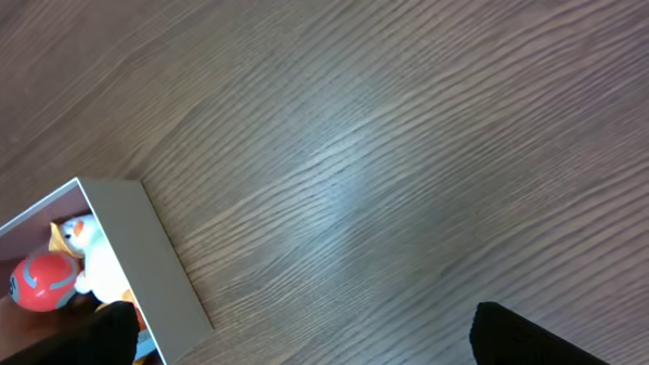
The gap between the jaw tips and the white duck is about 0.312 m.
Counting only the direction the gripper points, the red ball-shaped toy is ahead of the jaw tips by 0.196 m.
The left/right displacement of the red ball-shaped toy relative to the tool tip is 0.245 m left.
